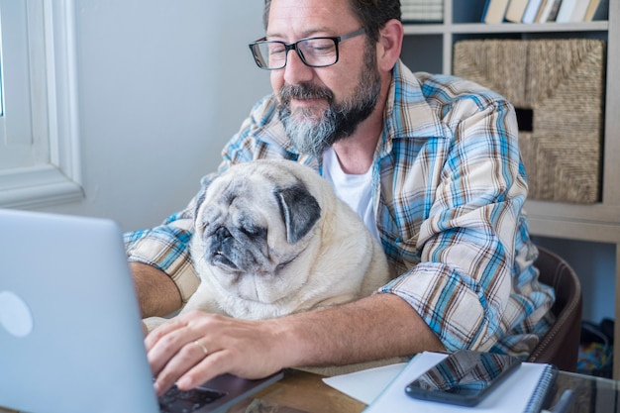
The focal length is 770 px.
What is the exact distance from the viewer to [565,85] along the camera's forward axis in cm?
217

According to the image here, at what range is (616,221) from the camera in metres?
2.19

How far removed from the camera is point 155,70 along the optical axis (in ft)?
6.75

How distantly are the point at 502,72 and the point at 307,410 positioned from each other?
1.62m

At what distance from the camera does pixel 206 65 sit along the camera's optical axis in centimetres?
224

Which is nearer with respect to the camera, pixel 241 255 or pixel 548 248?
pixel 241 255

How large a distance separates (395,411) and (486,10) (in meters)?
1.77

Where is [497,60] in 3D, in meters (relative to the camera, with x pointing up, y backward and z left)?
(0.42, -2.24, -0.54)

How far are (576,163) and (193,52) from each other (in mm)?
1128

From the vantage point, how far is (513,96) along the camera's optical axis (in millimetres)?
2236

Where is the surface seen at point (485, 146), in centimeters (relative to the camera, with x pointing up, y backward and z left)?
(11, -141, -32)

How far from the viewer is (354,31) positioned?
1486mm

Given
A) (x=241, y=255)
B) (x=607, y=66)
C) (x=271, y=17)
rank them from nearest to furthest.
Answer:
1. (x=241, y=255)
2. (x=271, y=17)
3. (x=607, y=66)

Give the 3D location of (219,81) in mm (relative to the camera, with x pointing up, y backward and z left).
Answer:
(369, -2291, 268)

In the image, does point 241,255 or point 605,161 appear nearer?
point 241,255

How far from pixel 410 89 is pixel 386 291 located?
1.66 ft

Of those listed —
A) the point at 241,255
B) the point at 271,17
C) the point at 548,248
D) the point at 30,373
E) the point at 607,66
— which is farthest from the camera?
the point at 548,248

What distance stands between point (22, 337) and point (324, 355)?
392mm

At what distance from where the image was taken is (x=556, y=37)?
2.32 m

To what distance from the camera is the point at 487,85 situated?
2.26 metres

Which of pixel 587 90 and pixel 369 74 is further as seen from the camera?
pixel 587 90

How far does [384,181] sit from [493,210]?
10.3 inches

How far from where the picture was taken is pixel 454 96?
5.07 ft
